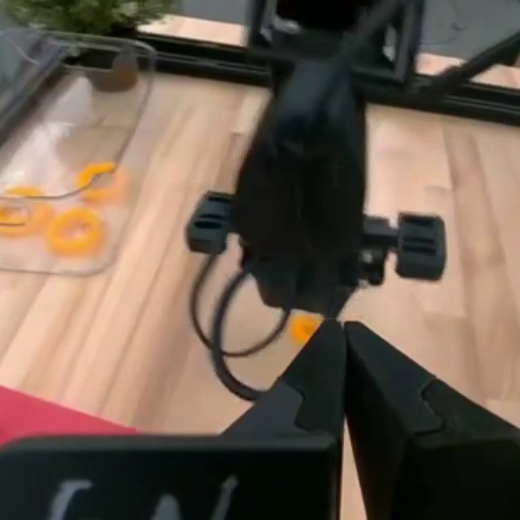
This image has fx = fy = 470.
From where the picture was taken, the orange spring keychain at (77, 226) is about 46.0 cm away.
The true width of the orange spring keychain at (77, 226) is 5.5 cm.
